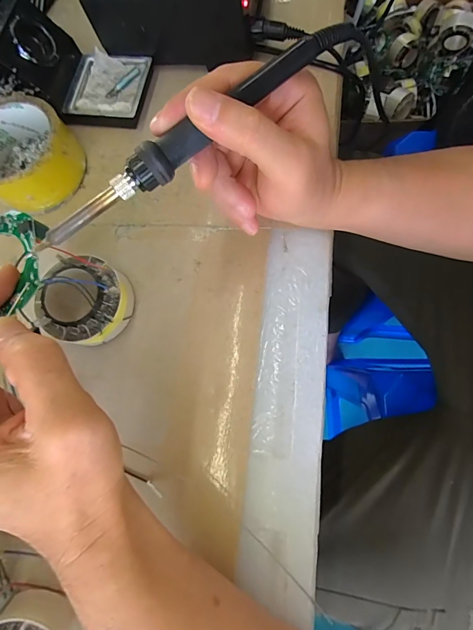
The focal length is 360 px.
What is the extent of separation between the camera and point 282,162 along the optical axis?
0.600 feet

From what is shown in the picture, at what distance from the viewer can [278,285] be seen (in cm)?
28.4

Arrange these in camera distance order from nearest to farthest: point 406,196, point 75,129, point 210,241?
point 406,196 < point 210,241 < point 75,129

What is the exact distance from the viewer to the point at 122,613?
0.175m

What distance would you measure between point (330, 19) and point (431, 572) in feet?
1.796

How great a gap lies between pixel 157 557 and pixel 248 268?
0.619 feet

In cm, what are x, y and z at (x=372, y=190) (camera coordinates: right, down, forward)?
(9.6, -8.8, 24.9)

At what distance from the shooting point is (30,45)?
30.0 cm

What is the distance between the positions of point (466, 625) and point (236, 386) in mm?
337

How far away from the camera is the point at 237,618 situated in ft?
0.661

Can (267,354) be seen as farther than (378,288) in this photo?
No

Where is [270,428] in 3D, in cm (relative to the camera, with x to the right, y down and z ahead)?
(2.4, 7.9, 26.8)

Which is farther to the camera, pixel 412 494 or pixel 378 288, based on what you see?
pixel 378 288

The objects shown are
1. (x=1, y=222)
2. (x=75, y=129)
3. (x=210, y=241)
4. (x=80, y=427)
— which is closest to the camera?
(x=80, y=427)

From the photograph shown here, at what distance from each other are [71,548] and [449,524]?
1.187 feet

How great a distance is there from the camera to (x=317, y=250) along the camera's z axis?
28.8cm

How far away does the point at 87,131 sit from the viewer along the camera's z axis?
0.332m

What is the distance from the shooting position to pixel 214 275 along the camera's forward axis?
11.40 inches

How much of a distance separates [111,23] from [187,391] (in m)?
0.319

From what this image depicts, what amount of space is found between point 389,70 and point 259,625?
0.920 m

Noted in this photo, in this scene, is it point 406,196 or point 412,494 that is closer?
point 406,196

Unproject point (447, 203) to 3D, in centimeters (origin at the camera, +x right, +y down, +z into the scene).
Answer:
(16.1, -8.6, 26.9)

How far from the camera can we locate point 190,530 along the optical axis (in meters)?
0.257
